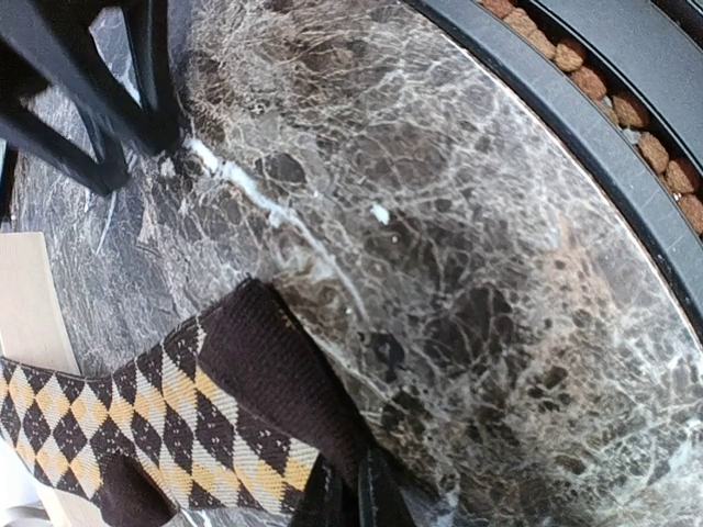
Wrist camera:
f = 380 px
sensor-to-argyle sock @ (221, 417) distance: 0.12 m.
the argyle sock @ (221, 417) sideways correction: Left: 0.05 m.
